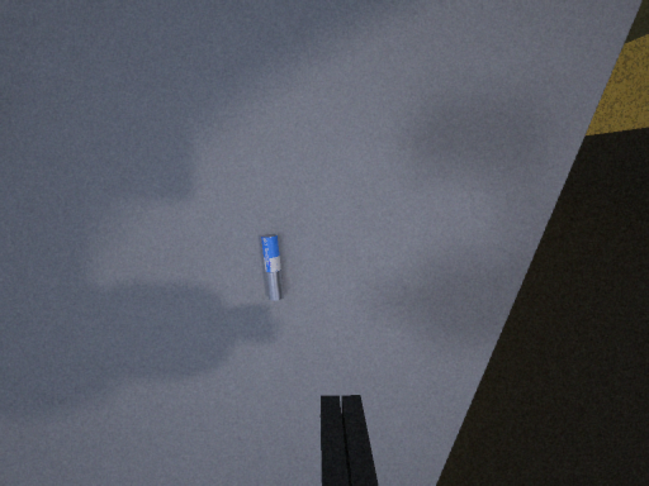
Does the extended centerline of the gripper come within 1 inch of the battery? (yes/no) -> No.
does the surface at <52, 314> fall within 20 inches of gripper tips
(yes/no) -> Yes.
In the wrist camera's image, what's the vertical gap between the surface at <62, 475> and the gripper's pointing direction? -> 6.1 inches down.
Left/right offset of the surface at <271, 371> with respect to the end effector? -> 1.7 inches to the left.
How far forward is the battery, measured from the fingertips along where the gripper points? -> 3.8 inches.
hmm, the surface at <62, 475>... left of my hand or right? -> Left.
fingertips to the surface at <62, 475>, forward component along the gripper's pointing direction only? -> 4.3 inches.
